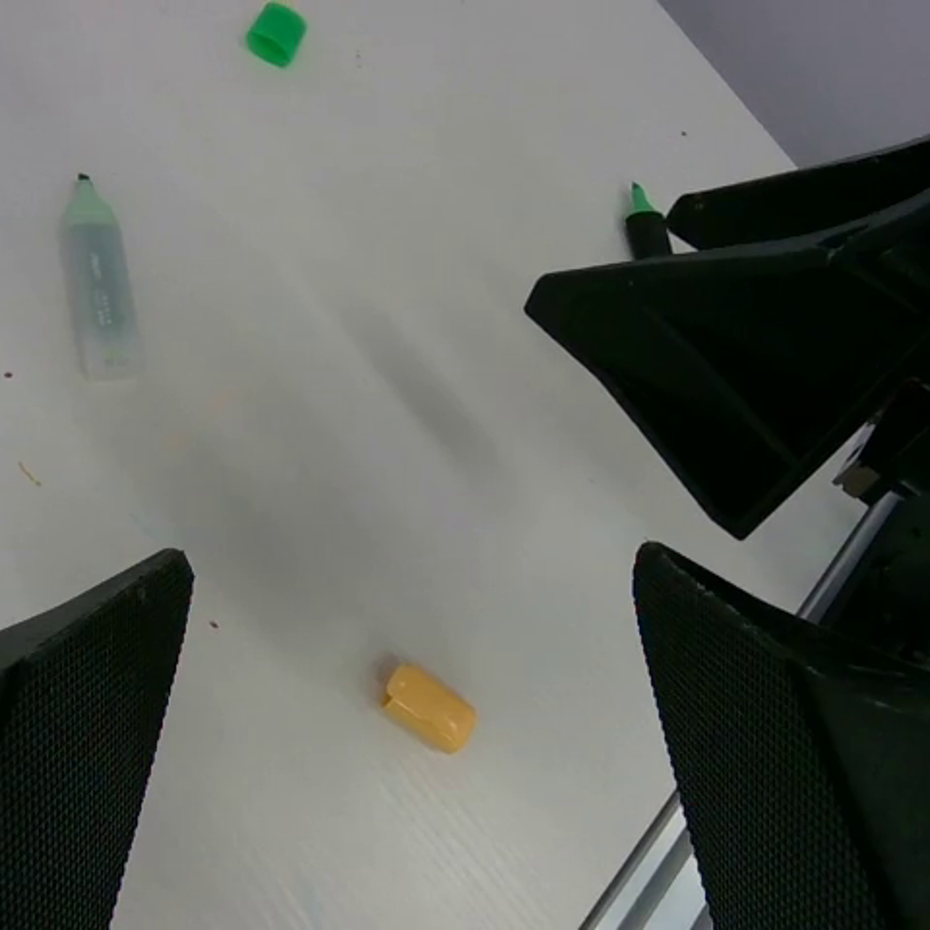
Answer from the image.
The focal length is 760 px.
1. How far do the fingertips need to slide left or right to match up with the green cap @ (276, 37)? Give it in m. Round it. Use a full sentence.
To be in line with the green cap @ (276, 37), the fingertips should slide 0.07 m left.
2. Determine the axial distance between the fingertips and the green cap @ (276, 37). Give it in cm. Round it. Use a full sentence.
Projected onto the approach axis, the distance from the fingertips to the green cap @ (276, 37) comes to 37 cm.
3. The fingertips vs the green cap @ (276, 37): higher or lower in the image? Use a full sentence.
The fingertips are lower in the image.
